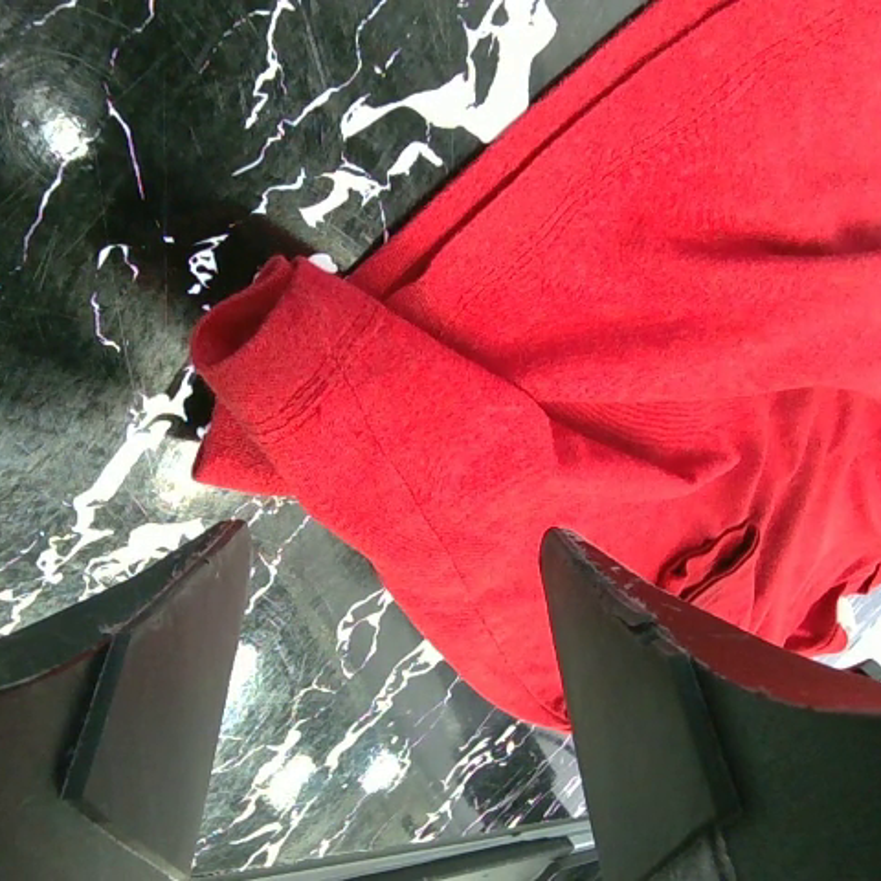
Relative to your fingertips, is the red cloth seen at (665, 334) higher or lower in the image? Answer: higher
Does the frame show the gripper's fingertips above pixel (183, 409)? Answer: no
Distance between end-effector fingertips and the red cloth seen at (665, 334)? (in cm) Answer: ~12.0 centimeters
